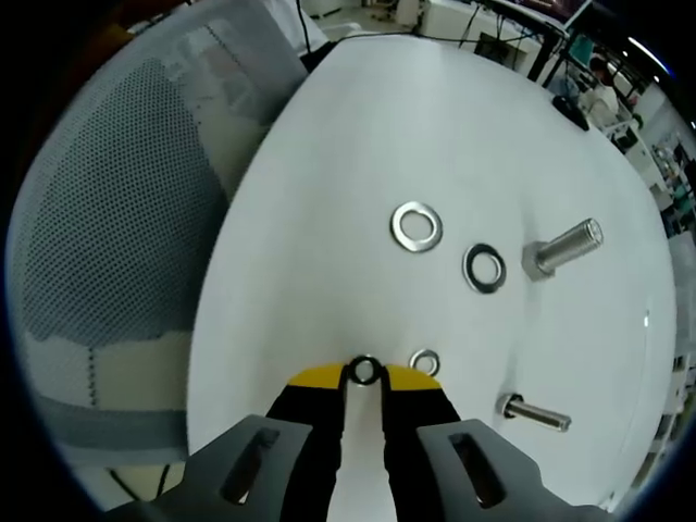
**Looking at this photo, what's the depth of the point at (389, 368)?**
approx. 0.099m

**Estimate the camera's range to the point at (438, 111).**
approx. 0.189m

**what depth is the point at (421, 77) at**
approx. 0.213m

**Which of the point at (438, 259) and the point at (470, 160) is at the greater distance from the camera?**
the point at (470, 160)

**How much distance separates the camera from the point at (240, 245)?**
approx. 0.144m

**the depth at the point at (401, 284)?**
approx. 0.137m

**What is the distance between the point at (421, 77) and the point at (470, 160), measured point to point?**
approx. 0.156m

